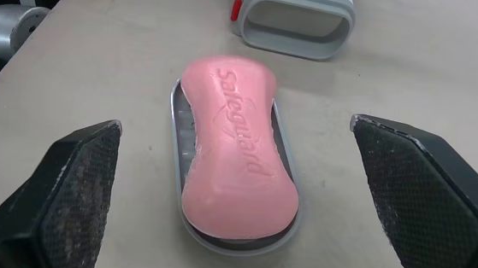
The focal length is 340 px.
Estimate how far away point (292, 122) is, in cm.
18.1
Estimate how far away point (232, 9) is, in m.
0.21
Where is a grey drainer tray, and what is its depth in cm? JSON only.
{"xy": [184, 133], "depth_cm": 16.8}
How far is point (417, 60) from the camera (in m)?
0.23
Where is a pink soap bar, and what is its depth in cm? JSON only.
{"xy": [240, 195], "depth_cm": 12.8}
